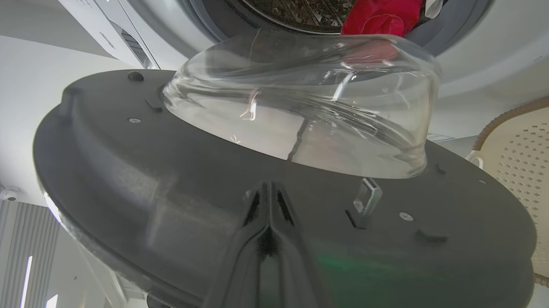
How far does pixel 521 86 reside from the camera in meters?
0.378

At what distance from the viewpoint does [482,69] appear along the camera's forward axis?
36.6 cm

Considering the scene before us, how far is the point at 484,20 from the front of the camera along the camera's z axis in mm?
294

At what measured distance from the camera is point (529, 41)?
0.302 metres

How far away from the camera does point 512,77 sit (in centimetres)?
36.3

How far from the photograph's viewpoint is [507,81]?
0.373 metres

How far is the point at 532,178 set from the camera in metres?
0.363
